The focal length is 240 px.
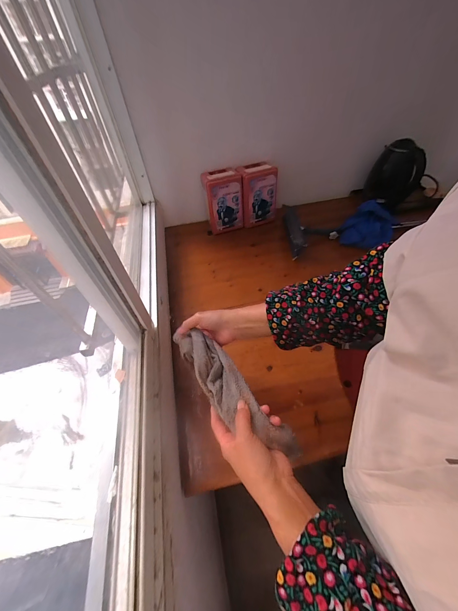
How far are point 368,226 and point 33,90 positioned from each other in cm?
109.4

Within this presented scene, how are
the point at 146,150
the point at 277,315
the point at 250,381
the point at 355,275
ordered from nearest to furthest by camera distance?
the point at 355,275, the point at 277,315, the point at 250,381, the point at 146,150

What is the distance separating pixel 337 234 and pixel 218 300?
538mm

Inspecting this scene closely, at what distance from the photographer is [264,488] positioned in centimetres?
25.4

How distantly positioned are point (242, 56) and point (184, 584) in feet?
2.644

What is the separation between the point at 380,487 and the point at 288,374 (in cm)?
40.8

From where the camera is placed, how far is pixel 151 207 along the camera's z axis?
966 millimetres

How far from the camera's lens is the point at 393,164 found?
0.998 meters

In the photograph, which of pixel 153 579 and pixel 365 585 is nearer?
pixel 365 585

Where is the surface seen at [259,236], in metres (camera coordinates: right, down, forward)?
(0.129, -0.291, 1.009)

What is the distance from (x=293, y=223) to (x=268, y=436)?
2.963 ft

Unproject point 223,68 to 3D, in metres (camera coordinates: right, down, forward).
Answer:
(-0.008, -0.333, 0.335)

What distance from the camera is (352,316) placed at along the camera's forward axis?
13.15 inches

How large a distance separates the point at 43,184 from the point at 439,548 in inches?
17.93

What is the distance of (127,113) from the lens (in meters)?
0.792

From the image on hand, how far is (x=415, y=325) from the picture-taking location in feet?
0.599

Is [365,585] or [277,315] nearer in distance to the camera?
[365,585]

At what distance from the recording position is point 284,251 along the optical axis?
89.4 centimetres

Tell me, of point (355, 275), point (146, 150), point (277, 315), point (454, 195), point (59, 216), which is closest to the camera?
point (454, 195)

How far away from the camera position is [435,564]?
14.8 centimetres

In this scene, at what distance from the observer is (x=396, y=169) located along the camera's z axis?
1.016 meters

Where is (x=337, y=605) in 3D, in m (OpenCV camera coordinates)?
(0.086, 0.240, 0.190)
